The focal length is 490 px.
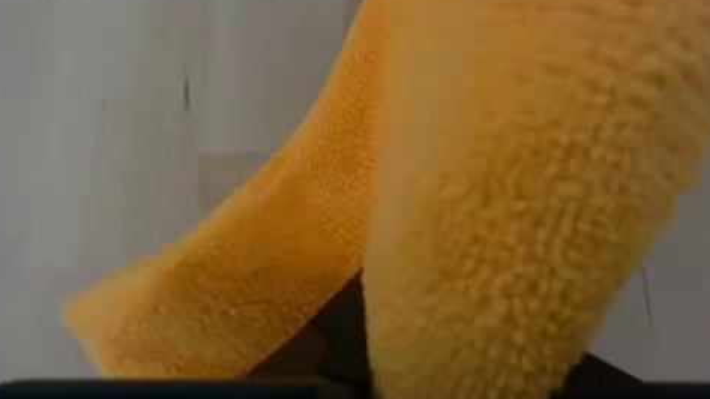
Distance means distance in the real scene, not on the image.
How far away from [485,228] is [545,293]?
0.011 m

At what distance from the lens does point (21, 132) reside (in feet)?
0.468

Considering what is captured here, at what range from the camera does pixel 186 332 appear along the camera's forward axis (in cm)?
11.4

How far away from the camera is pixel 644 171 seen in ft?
0.197

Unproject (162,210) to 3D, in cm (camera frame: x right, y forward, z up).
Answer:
(-5.3, 13.7, -0.3)

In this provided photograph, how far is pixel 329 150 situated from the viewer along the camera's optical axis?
4.87 inches

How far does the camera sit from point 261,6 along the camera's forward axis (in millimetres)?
153

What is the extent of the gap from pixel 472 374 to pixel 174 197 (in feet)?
0.336

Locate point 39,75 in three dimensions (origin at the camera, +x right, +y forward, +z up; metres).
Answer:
(-0.094, 0.147, 0.037)

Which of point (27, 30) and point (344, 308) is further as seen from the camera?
point (27, 30)

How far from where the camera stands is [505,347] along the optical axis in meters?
0.062

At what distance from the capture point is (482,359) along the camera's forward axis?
6.2cm

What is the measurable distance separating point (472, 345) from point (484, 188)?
0.021 meters

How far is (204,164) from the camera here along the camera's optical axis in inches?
5.52

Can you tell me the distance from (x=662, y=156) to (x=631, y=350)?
3.48 inches

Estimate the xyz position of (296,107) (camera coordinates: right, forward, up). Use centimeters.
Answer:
(-1.7, 14.5, 2.7)

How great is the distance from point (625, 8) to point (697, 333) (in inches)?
4.33

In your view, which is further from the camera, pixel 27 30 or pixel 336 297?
pixel 27 30

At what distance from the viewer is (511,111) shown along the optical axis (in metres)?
0.064

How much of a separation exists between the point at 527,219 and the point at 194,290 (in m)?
0.082

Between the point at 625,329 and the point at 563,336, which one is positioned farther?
the point at 625,329

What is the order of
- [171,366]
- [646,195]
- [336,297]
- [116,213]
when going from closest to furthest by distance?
[646,195] → [336,297] → [171,366] → [116,213]

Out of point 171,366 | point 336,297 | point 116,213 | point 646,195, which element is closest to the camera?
point 646,195
